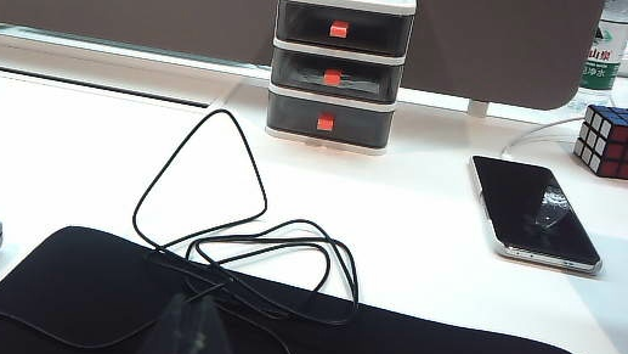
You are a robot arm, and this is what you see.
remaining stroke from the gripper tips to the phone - 11 in
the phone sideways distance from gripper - right 9 in
